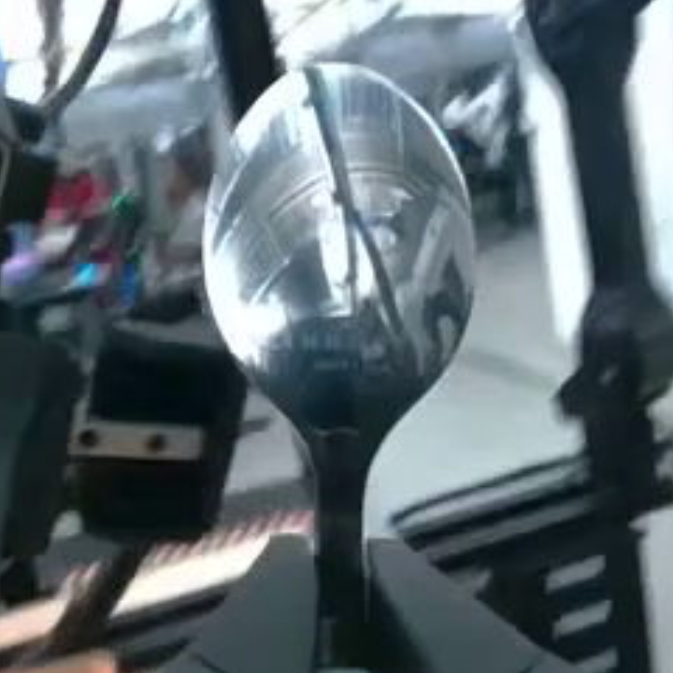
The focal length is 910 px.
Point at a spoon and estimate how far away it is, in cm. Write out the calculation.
Position in the image: (337, 217)
Edges: (339, 65), (339, 663)
Span in the image = 663 - 65 = 598 px
Actual span ≈ 6.7 cm
Depth = focal length × actual span / span in the image = 910 × 6.7 / 598 = 10.2 cm
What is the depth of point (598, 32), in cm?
60.3
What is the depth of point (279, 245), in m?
0.101
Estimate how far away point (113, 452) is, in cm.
25.0
